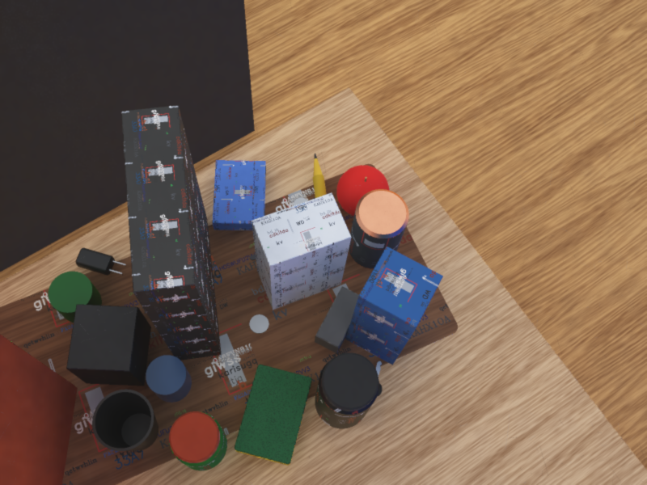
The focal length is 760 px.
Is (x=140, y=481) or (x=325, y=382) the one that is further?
(x=140, y=481)

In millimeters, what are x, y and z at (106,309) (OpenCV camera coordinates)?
(-256, 80, 895)

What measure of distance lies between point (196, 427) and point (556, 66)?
145.7 cm

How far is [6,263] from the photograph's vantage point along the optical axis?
1.651m

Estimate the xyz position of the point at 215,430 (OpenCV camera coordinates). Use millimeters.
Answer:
(-121, 210, 849)

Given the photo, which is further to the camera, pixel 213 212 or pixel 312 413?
pixel 213 212

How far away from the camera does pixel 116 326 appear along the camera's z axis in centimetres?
88.9

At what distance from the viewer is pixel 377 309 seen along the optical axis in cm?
81.9

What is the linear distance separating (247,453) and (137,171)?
0.378 meters

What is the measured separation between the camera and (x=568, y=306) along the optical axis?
5.570 feet

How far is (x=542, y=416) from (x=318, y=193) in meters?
0.416

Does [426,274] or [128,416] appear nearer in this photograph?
[426,274]

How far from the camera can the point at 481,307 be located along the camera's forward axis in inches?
40.07

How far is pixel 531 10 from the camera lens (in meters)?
1.984

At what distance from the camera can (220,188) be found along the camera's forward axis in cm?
103.3

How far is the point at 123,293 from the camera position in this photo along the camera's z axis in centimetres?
100.1

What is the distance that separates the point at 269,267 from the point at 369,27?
125.2cm

